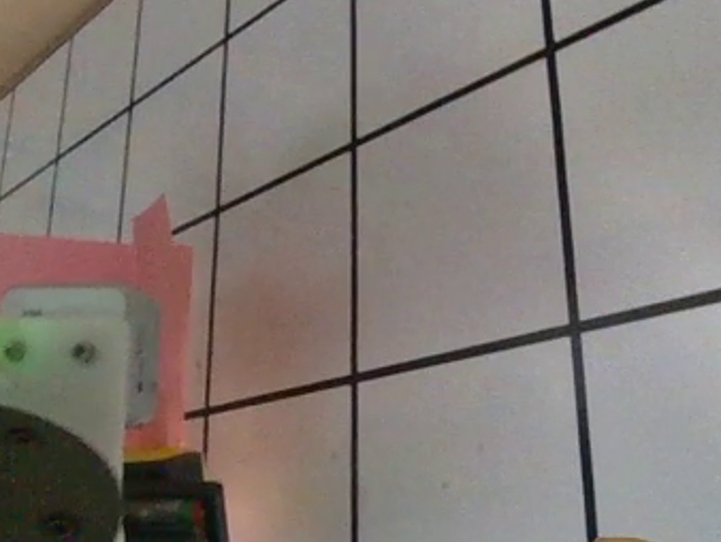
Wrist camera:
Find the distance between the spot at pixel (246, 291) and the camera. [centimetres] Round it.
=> About 39 centimetres
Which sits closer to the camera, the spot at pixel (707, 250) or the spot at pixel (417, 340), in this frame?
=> The spot at pixel (707, 250)
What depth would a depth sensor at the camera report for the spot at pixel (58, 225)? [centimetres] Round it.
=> About 57 centimetres
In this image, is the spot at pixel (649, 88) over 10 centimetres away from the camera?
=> Yep
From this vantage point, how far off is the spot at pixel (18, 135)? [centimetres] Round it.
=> About 67 centimetres
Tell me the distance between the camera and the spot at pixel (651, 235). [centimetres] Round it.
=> About 24 centimetres
